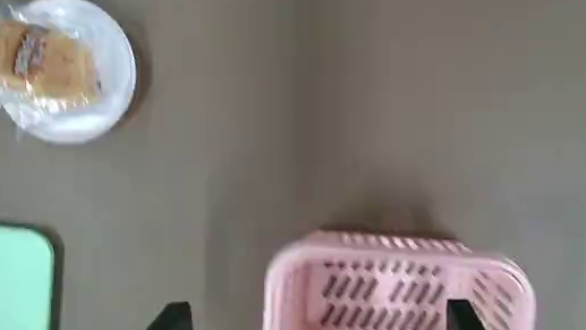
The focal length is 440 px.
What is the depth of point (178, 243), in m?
0.592
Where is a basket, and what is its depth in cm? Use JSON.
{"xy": [354, 318], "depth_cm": 60.0}
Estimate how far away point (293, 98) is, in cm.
57.6
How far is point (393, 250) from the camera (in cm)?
45.5
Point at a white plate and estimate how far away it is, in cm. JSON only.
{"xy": [79, 17], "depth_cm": 56.0}
